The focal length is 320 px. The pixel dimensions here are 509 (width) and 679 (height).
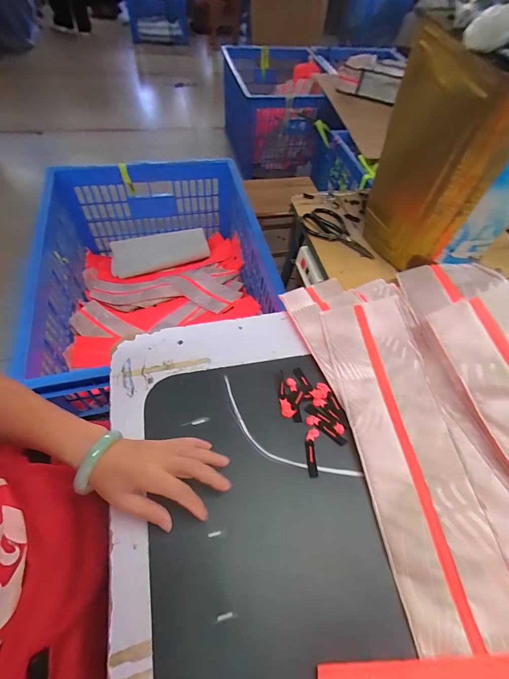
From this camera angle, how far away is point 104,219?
118.0 centimetres

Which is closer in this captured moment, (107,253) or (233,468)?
(233,468)

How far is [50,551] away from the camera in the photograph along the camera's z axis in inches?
13.70

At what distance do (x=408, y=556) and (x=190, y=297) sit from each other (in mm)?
968

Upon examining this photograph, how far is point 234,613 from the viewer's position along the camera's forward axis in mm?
349

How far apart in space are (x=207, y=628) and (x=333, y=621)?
13.6 centimetres

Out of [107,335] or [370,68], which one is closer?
[107,335]

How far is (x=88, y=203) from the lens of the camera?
1122mm

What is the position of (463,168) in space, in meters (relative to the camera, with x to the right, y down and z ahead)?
(0.308, -0.252, 0.475)

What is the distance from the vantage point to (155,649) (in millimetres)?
326

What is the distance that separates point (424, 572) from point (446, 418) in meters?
0.188

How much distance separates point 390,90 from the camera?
5.335 ft

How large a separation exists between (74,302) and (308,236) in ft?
2.449

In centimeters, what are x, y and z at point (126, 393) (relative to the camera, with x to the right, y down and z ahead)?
(-18.9, 7.9, 47.5)

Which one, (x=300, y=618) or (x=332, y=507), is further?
(x=332, y=507)

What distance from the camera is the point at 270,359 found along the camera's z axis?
1.724ft

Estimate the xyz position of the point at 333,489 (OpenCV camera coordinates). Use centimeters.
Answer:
(10.5, 19.8, 42.5)

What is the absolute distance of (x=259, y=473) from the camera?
0.428 meters

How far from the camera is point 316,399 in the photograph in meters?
0.485

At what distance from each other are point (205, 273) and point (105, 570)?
0.977 metres

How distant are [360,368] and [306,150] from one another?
5.376 ft

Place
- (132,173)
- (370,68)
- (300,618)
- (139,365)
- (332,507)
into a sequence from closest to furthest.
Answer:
(300,618)
(332,507)
(139,365)
(132,173)
(370,68)

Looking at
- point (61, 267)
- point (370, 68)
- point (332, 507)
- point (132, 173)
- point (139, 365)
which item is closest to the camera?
point (332, 507)
